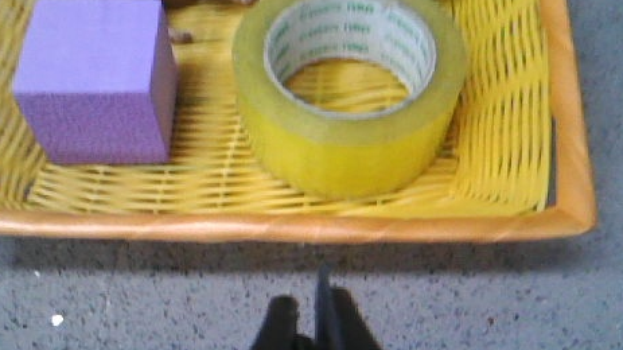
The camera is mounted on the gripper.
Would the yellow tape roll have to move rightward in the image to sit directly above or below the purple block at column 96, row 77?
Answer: no
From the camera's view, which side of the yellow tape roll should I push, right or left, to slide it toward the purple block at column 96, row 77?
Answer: right
